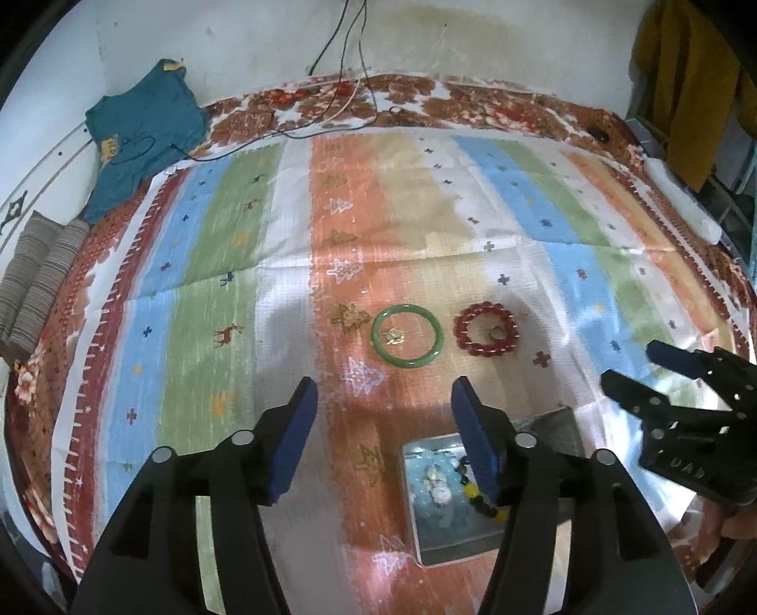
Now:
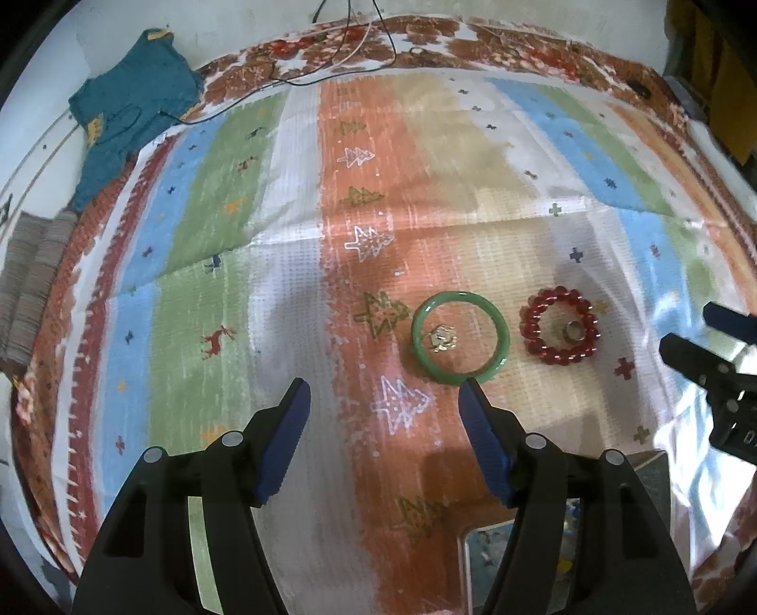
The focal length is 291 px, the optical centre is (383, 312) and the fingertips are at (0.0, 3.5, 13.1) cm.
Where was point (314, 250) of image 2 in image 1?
[305, 274]
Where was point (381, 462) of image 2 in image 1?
[347, 415]
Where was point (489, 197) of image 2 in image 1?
[436, 238]
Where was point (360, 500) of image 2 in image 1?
[331, 443]
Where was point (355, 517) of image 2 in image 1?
[327, 454]
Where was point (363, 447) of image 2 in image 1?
[334, 403]
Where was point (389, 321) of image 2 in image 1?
[356, 323]
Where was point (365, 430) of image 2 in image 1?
[336, 392]
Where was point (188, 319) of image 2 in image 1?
[203, 318]
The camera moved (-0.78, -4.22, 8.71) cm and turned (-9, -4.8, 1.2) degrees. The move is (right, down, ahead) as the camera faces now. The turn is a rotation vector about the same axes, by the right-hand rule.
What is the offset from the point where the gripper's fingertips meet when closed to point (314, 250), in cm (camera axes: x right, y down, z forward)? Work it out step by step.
In image 1: (305, 274)
Lens distortion: small
Corrected for the turn = (305, 274) rotated by (9, 4.8, -1.2) degrees = (327, 229)
Parallax in y = 229 - 250 = -21 px
Pixels from centre = 229 - 312 = -83 px
Depth = (focal length * move down - pixels from centre * move ahead) / parallax = (291 * (-4.22) - (-83) * 8.71) / (-21) = (-1228.02 - (-722.93)) / (-21) = -505.09 / (-21) = 24.1 cm
Right of the camera ≈ -5.9 cm
Down from the camera ≈ -5.3 cm
Offset = (right, down, depth) - fingertips = (-5.9, -5.3, 24.1) - (0.0, 3.5, 13.1) = (-5.9, -8.8, 11.0) cm
Is that point where the fingertips would close? no
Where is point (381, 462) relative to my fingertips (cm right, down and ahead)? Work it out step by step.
In image 1: (347, 415)
Lens distortion: too large to triangulate
Depth by eye ≈ 16.7 cm
Right of the camera ≈ -0.2 cm
Down from the camera ≈ 9.5 cm
Offset = (right, down, depth) - fingertips = (-0.2, 9.5, 16.7) - (0.0, 3.5, 13.1) = (-0.2, 6.0, 3.6) cm
Is that point where the fingertips would close? no
